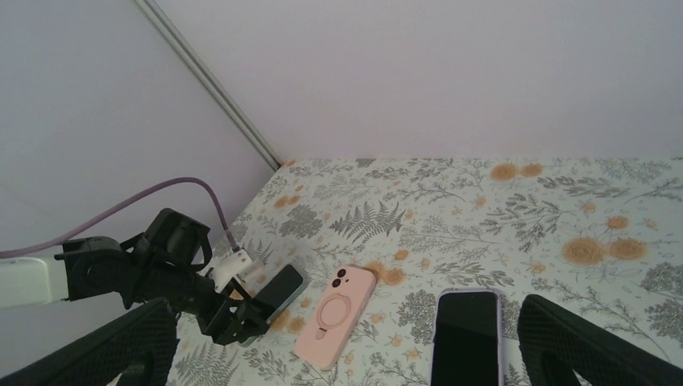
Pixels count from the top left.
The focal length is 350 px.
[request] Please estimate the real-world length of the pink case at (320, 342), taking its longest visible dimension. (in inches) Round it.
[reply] about 6 inches
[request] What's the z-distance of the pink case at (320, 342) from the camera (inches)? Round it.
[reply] about 19 inches
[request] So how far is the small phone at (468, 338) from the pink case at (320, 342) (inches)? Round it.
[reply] about 8 inches
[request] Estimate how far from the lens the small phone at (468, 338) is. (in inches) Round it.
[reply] about 15 inches
